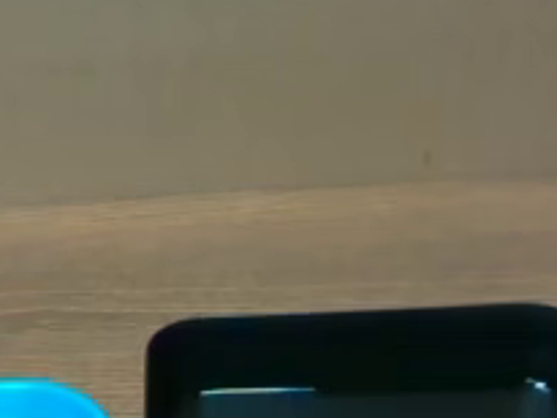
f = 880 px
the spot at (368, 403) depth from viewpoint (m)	0.409
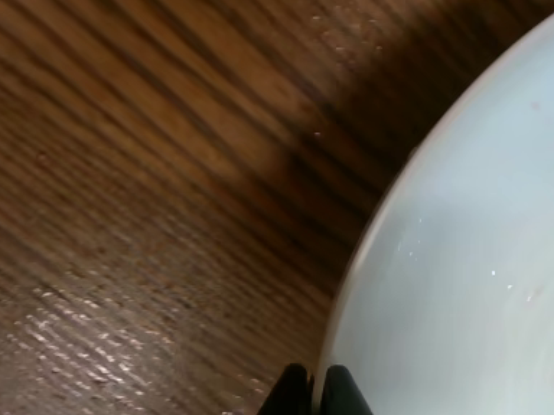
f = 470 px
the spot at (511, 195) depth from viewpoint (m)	0.105
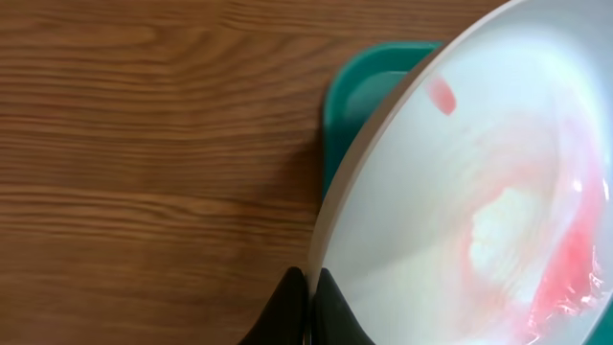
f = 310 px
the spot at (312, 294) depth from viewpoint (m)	0.080
